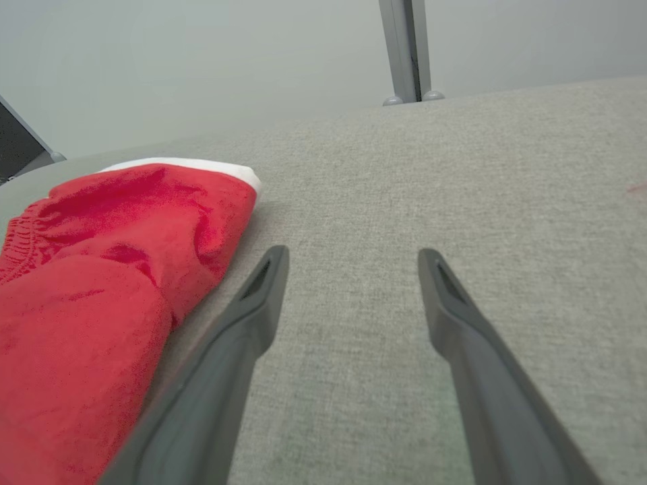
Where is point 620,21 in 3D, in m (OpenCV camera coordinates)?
(0.402, -0.302, 0.392)

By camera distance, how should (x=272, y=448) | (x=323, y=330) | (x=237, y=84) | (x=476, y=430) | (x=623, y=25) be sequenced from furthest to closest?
(x=237, y=84), (x=623, y=25), (x=323, y=330), (x=272, y=448), (x=476, y=430)

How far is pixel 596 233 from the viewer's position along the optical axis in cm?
13.5

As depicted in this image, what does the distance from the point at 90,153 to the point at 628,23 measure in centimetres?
115.5

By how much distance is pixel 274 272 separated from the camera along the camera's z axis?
9.4 centimetres

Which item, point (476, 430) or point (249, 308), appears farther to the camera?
point (249, 308)

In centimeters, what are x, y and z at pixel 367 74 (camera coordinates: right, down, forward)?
(7.5, -28.9, 55.7)

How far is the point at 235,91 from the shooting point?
2.145ft

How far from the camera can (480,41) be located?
470 mm

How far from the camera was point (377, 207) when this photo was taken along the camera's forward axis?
189 millimetres

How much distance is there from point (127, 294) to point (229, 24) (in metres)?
0.58

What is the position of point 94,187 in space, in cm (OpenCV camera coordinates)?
(-12.6, -3.0, 19.1)

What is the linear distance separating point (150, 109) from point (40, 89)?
0.933 feet

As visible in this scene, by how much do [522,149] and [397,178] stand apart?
7.8 centimetres

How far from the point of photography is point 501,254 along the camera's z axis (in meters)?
0.14

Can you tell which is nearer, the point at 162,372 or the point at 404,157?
the point at 162,372

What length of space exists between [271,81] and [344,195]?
0.50 metres

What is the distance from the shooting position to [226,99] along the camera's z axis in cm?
67.1

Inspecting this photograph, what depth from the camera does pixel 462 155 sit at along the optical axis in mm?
203

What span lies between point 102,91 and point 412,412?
90.0 cm

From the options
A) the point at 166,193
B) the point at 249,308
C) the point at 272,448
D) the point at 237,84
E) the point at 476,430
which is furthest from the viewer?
the point at 237,84

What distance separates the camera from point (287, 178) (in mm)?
241

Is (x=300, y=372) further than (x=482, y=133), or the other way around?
(x=482, y=133)
